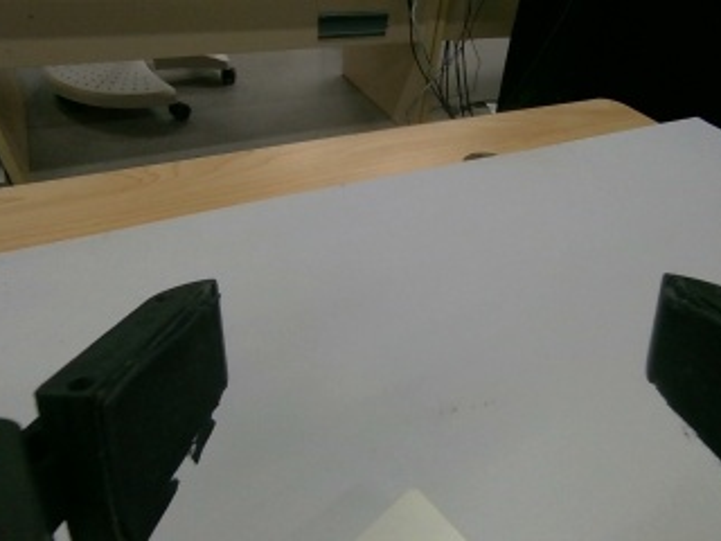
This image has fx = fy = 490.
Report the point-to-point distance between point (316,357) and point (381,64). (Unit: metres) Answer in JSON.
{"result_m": 1.697}

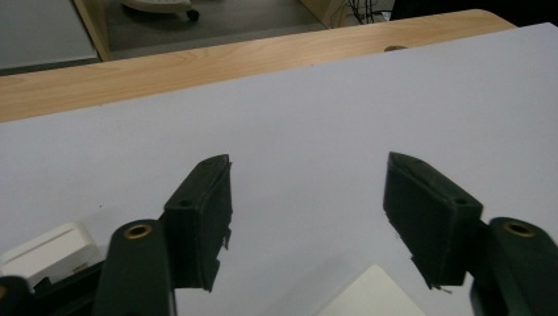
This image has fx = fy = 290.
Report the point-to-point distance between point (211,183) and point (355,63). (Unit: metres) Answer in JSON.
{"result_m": 0.271}

